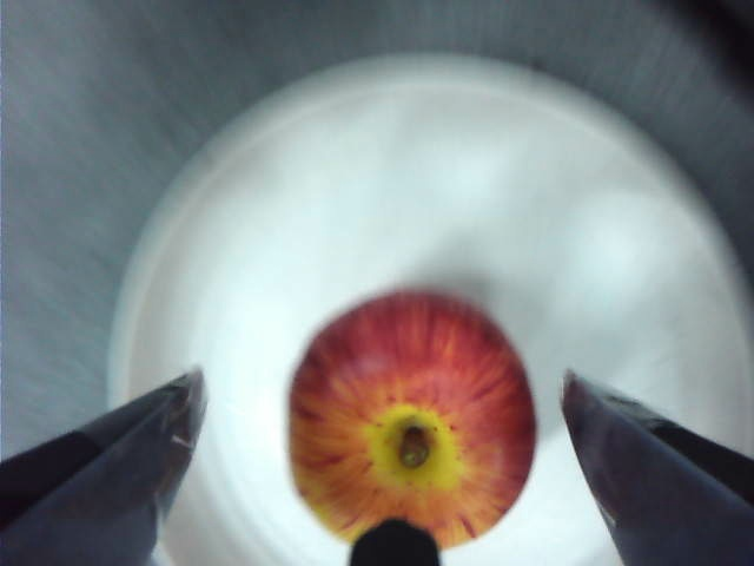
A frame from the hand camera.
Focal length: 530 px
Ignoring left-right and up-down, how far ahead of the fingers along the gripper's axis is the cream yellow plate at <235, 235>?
Close to 7.3 centimetres.

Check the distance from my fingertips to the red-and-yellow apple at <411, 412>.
Estimated at 1.3 centimetres.

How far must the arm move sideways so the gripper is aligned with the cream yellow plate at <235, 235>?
Roughly 5.5 centimetres to the left for the cream yellow plate at <235, 235>.

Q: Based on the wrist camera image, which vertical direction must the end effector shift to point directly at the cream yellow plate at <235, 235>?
Up, as the camera sees it.

